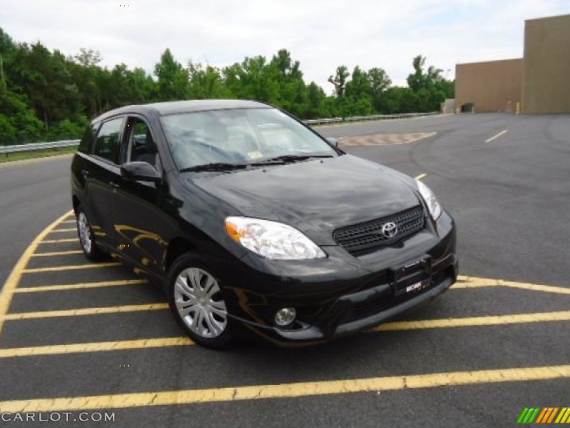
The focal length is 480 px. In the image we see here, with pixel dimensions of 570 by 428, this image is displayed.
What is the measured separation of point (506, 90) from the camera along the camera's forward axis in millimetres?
60332

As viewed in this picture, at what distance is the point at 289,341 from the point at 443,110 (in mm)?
71929

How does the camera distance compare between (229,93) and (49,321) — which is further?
(229,93)

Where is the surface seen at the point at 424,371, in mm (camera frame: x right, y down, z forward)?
(897, 1015, 3134)

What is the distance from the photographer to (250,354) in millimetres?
3453

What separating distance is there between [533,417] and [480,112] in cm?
6296

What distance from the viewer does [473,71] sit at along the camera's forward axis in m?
62.4

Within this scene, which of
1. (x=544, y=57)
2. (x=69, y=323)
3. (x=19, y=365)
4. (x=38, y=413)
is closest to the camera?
(x=38, y=413)

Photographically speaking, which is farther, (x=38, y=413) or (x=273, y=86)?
(x=273, y=86)

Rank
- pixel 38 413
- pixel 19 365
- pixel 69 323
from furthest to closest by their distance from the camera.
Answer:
pixel 69 323 > pixel 19 365 > pixel 38 413

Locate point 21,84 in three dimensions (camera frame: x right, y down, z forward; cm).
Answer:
(-3191, -1567, 5758)

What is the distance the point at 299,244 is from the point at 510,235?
379 cm

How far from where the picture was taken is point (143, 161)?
4217 millimetres

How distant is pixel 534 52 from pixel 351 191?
42.8 meters

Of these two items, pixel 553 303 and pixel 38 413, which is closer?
pixel 38 413

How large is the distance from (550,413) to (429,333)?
101cm

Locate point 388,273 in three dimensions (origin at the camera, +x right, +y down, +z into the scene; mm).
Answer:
(669, 380, 3113)

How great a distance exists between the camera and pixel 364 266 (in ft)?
10.00

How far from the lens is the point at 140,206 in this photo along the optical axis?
411 cm

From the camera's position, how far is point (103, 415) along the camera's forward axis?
2.87m

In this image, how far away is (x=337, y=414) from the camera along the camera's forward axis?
2770 millimetres

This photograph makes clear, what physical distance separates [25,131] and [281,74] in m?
41.8

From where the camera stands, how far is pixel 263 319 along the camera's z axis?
3.08 metres
